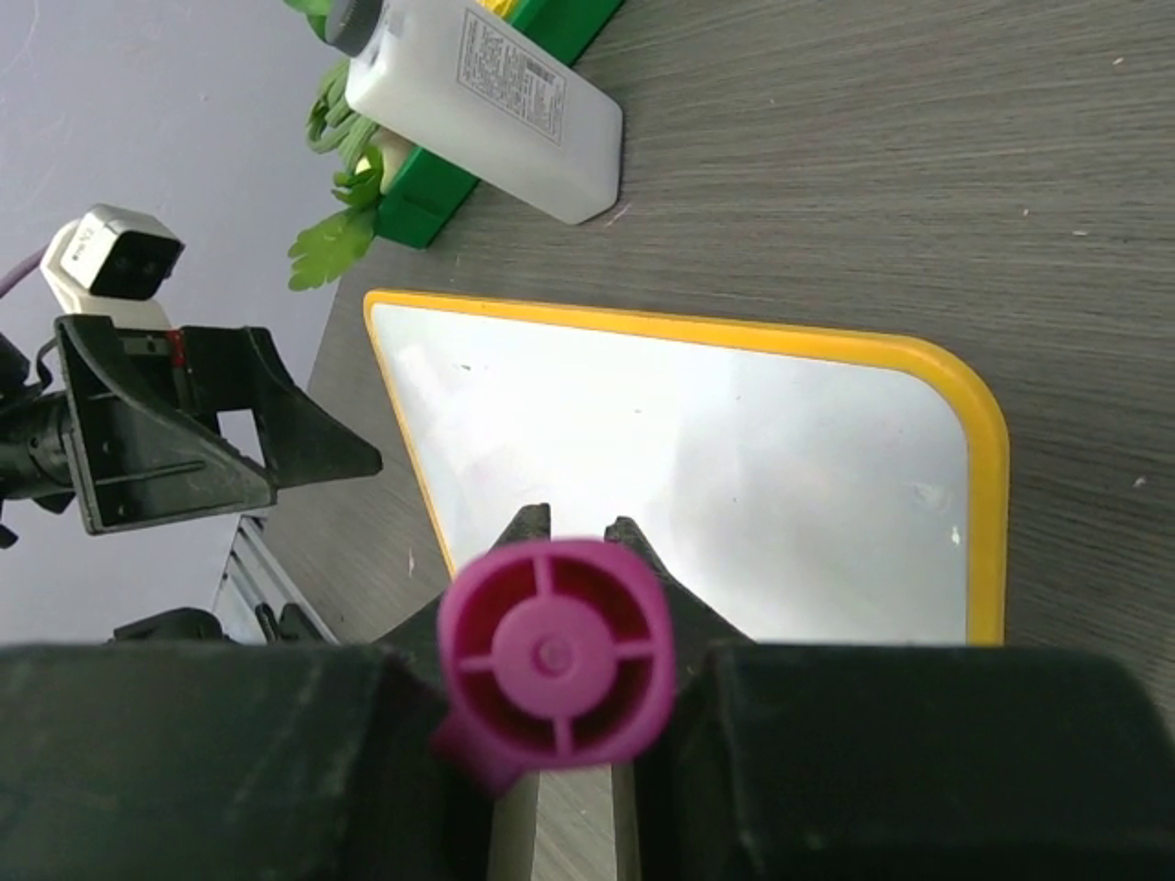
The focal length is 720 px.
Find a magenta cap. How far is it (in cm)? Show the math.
Pixel: (553, 628)
Edge pixels: (553, 542), (553, 768)
Size in pixels = 768 - 542 = 226 px
Actual size ~ 1.6 cm
Distance = focal length * actual size / size in pixels = 720 * 1.6 / 226 = 5.1 cm
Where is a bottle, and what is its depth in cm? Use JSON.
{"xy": [443, 72], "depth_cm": 35.8}
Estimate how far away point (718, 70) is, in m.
0.404
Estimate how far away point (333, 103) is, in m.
0.596
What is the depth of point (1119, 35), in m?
0.256
